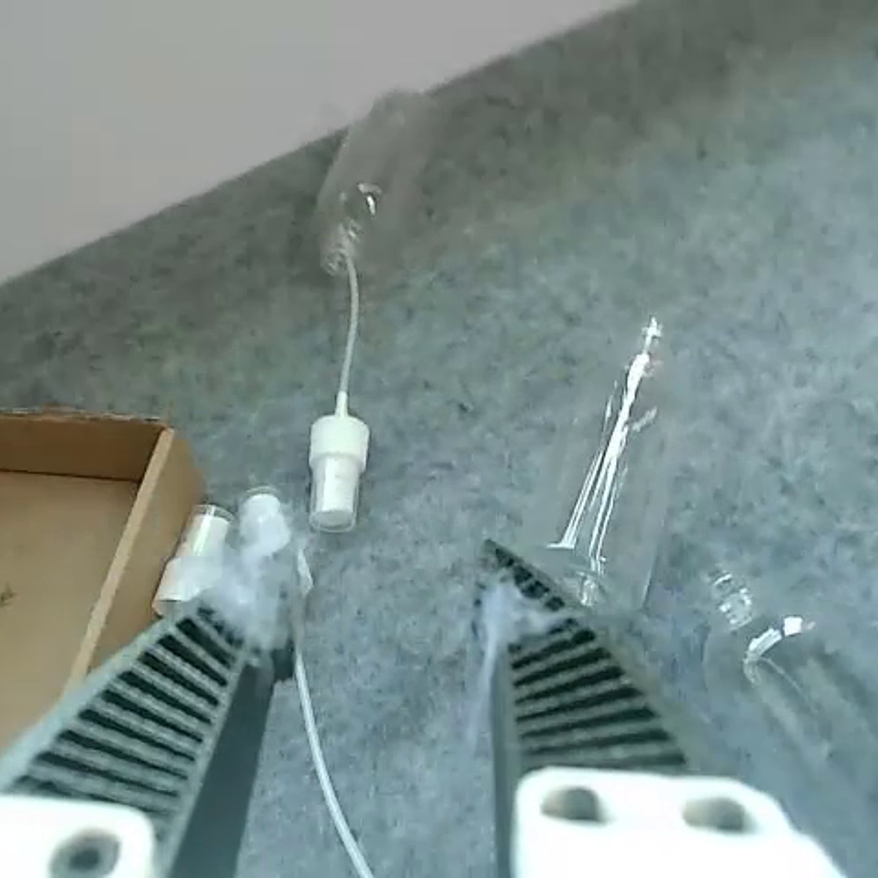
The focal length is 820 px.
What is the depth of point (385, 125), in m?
0.458
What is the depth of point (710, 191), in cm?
37.6
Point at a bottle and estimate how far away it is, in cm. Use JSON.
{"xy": [597, 522], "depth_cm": 29.2}
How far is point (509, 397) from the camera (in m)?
0.332
